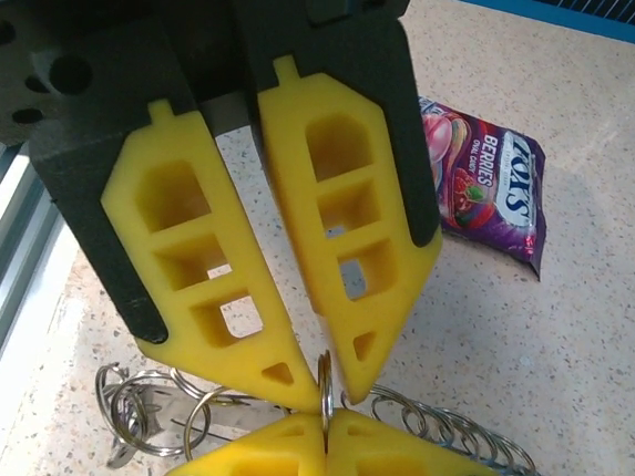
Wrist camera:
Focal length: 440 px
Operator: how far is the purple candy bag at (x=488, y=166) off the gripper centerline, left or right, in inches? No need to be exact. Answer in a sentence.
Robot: The side offset from the fingertips to the purple candy bag at (x=488, y=166) works out to 5 inches right.
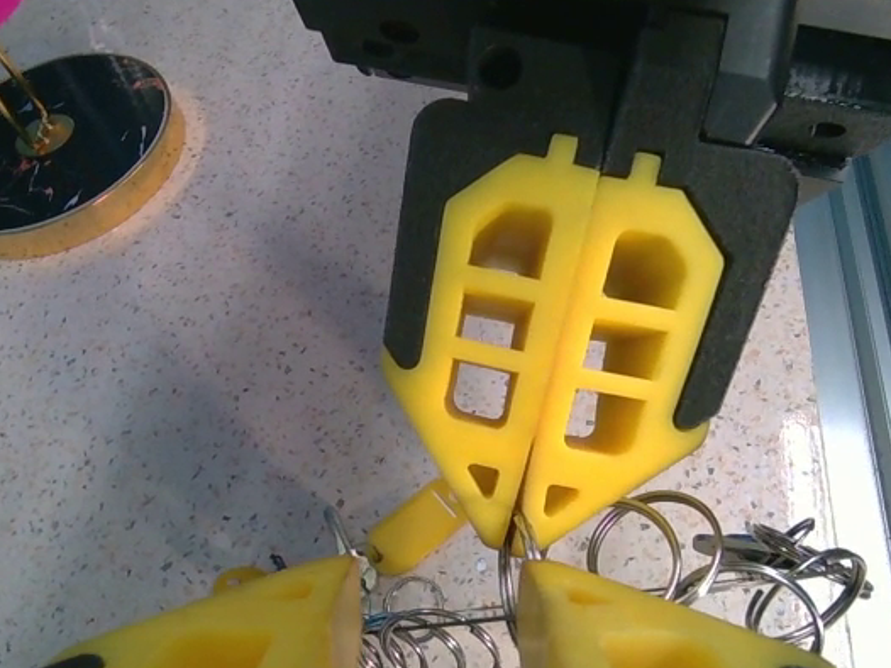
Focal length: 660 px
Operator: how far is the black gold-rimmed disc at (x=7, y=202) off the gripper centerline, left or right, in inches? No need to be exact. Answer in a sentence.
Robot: The side offset from the fingertips to the black gold-rimmed disc at (x=7, y=202) works out to 9 inches left.
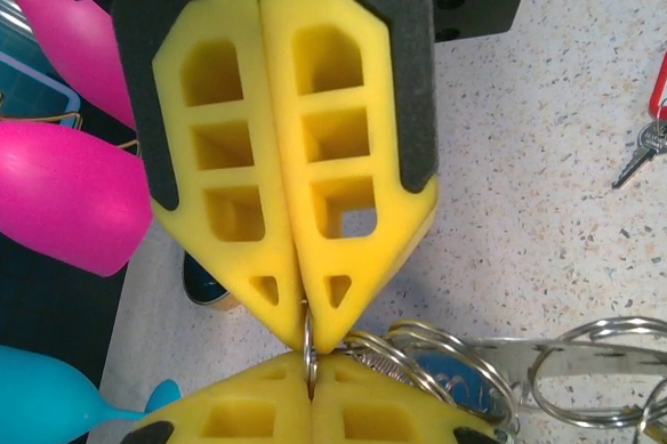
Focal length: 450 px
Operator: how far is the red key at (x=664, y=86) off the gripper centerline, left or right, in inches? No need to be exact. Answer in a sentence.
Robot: The side offset from the fingertips to the red key at (x=664, y=86) works out to 7 inches right.
